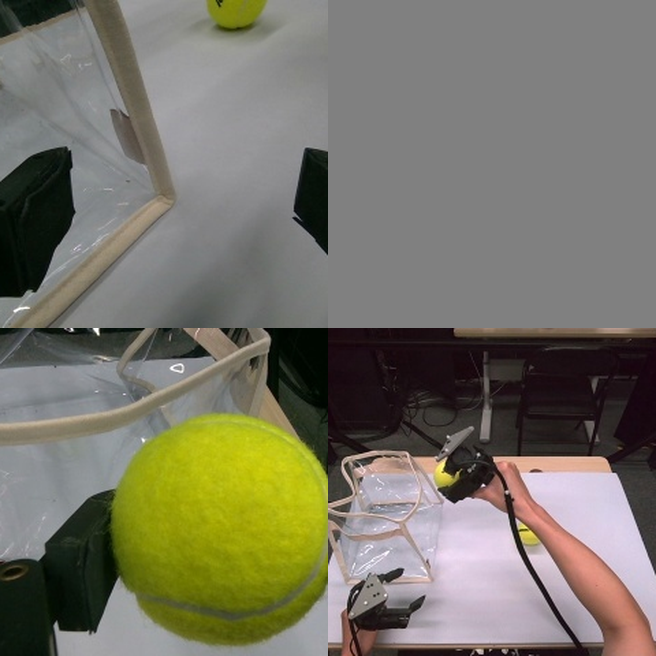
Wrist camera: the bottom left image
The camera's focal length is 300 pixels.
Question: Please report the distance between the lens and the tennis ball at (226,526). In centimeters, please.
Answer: 6.8 centimeters.

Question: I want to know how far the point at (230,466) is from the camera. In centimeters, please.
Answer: 7.1 centimeters.

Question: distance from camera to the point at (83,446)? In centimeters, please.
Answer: 36.8 centimeters.

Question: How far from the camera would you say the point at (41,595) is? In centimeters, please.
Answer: 6.0 centimeters.

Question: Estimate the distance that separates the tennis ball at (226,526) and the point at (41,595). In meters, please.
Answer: 0.040 meters.

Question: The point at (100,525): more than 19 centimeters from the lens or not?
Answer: No.

